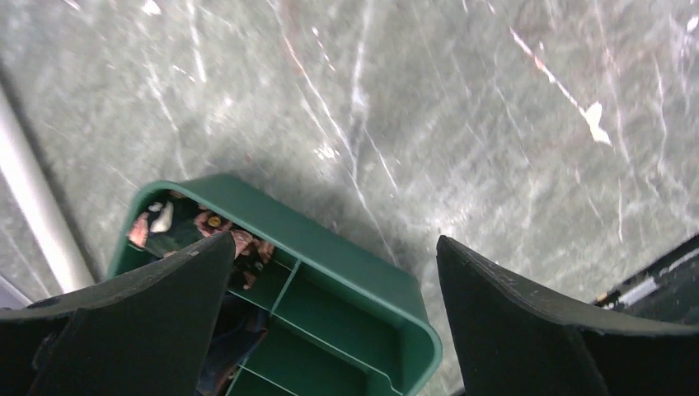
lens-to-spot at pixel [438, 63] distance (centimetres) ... 27
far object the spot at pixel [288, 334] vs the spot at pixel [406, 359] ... spot at pixel [288, 334]
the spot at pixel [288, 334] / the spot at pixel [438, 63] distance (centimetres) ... 27
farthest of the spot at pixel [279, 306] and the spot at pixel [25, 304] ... spot at pixel [25, 304]
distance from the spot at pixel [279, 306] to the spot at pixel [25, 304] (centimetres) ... 33
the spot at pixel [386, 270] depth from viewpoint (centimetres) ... 29
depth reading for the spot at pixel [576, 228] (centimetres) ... 29
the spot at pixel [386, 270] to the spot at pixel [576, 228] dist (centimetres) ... 16
